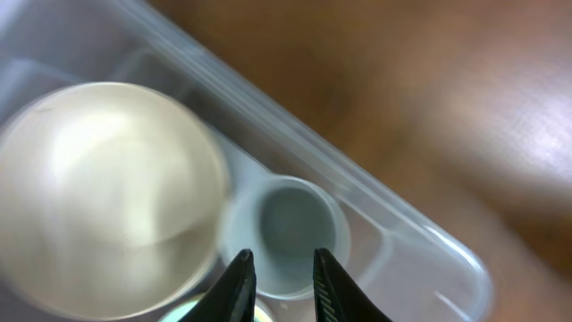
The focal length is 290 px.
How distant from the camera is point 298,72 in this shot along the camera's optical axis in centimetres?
31.8

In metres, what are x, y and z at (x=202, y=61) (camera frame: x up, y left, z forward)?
(0.114, 0.096, 0.330)

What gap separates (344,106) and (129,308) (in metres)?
0.28

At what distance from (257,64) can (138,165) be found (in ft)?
0.55

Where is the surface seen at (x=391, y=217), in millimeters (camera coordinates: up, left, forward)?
(-58, -108, 297)

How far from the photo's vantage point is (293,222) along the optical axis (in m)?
0.31

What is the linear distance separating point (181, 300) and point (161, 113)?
0.597 feet

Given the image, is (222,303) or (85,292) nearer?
(222,303)

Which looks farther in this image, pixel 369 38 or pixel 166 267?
pixel 369 38

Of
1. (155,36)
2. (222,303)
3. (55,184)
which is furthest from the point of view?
(155,36)

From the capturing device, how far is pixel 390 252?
295 millimetres

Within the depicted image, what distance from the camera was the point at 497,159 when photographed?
294mm

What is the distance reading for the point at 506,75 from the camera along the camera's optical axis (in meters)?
0.30

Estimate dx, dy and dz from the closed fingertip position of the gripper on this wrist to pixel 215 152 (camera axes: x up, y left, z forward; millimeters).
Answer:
(42, 60, 155)

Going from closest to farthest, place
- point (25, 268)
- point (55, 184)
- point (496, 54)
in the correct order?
1. point (25, 268)
2. point (55, 184)
3. point (496, 54)

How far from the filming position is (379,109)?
307mm

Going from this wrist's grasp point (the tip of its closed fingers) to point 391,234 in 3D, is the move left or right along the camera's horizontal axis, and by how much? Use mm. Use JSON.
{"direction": "right", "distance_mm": 108}

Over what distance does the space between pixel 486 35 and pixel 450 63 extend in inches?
1.87

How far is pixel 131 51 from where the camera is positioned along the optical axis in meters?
0.34

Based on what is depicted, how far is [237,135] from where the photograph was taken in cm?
31.7

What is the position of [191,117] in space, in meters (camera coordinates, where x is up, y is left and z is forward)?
(0.038, 0.082, 0.250)

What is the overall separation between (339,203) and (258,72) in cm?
16.8

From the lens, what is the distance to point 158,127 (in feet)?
0.91

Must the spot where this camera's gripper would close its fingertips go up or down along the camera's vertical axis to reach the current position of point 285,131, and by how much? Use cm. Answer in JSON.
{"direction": "up", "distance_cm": 6.6}

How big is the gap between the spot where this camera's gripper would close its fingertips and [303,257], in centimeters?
21.8

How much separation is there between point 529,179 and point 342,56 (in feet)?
0.75
